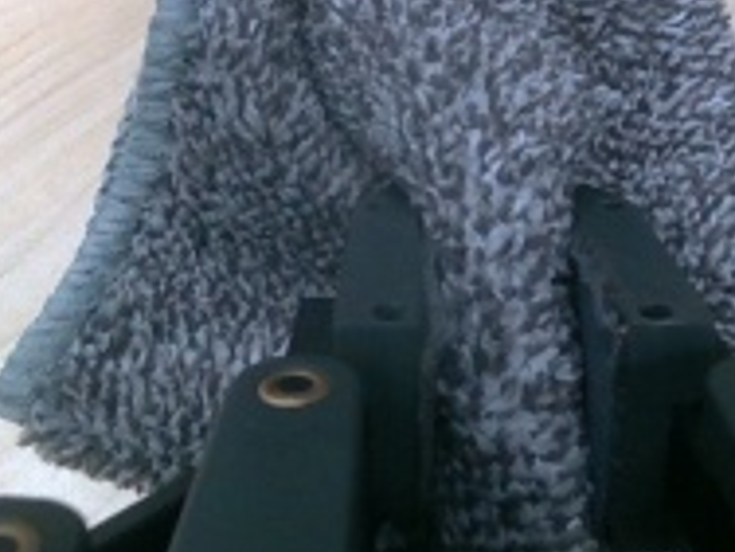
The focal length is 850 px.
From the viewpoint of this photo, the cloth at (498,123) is 90 mm away.
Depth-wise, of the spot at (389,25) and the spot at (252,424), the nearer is the spot at (252,424).
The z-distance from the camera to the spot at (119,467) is 101 mm.
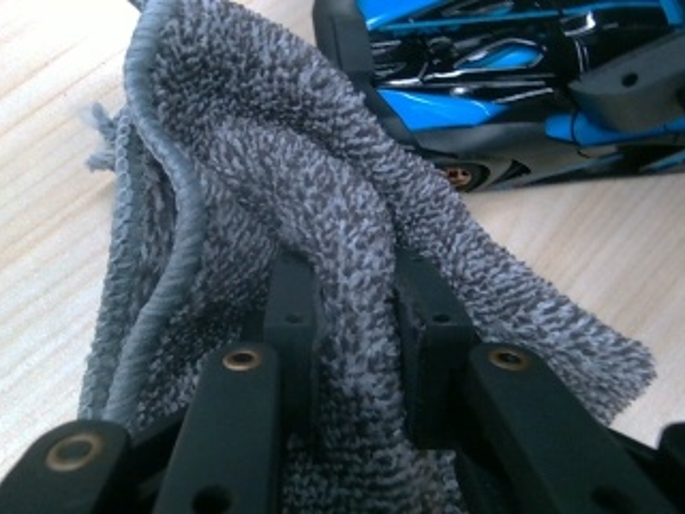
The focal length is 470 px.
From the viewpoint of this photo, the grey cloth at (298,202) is 84 mm away.
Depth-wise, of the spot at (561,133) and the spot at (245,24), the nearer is the spot at (245,24).
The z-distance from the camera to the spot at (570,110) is 122 mm.
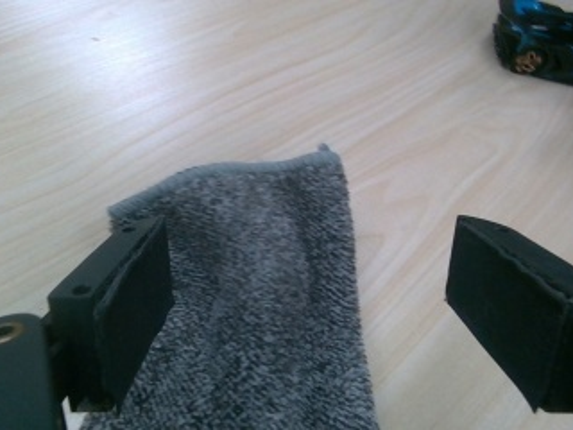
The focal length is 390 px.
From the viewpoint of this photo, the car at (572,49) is 294 mm away.
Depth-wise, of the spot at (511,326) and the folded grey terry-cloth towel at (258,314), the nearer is the spot at (511,326).
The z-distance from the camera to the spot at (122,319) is 72 mm.
